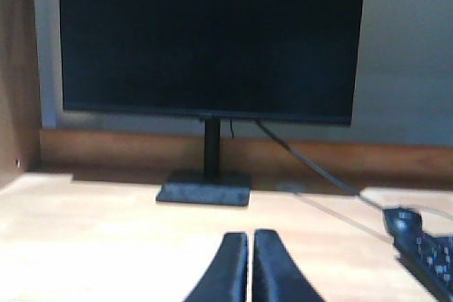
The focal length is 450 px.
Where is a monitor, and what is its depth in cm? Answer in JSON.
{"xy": [213, 29], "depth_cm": 79.9}
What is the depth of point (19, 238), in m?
0.657
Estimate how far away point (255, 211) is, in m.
0.815
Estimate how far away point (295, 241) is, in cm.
70.4
